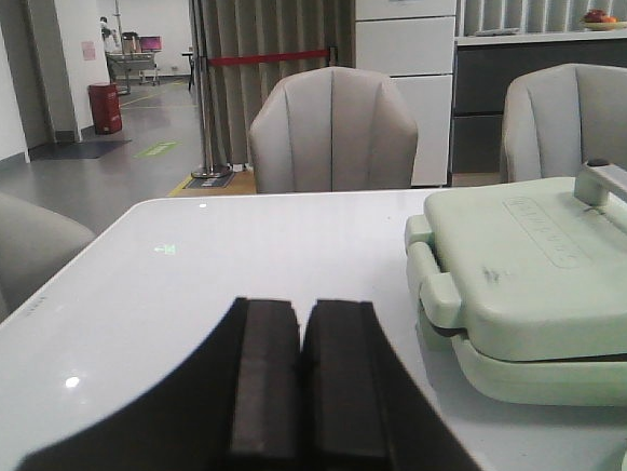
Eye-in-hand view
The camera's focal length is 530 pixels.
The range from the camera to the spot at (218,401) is 7.8 centimetres.
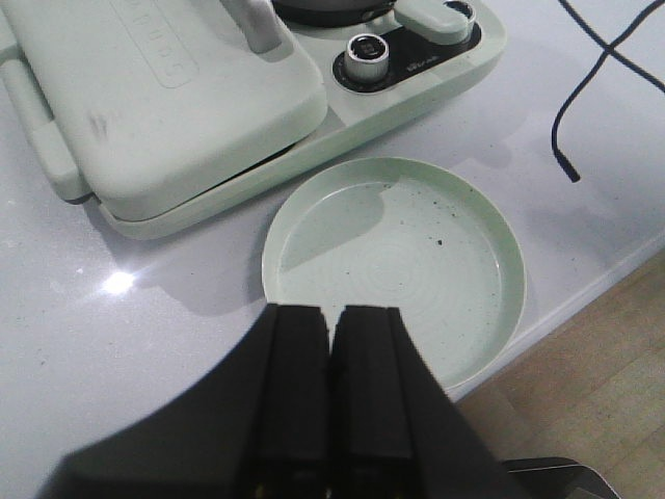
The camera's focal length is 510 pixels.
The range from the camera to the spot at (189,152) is 31.0 centimetres.
